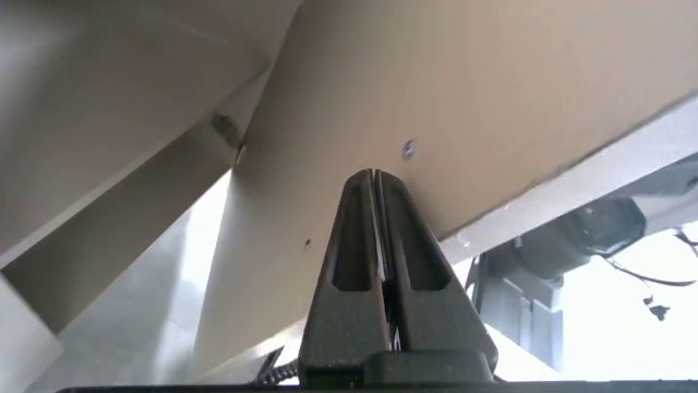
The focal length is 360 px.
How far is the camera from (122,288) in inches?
25.50

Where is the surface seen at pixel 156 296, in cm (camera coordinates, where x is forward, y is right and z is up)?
(67.2, -36.4, -18.1)

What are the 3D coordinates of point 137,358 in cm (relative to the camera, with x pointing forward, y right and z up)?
(61.3, -36.5, -27.3)

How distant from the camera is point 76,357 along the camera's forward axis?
0.567 metres

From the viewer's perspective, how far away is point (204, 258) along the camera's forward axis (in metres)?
0.764

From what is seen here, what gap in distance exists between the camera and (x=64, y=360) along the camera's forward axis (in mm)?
559

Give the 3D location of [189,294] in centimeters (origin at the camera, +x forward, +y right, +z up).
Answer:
(71.6, -32.1, -18.8)

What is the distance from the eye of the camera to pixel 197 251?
2.495 ft

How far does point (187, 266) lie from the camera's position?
0.735 metres

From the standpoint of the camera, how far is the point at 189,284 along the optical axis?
72.4cm

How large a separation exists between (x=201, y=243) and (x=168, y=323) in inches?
6.79

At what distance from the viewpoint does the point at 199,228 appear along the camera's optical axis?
779mm

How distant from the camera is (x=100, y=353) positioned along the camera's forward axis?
1.924 ft
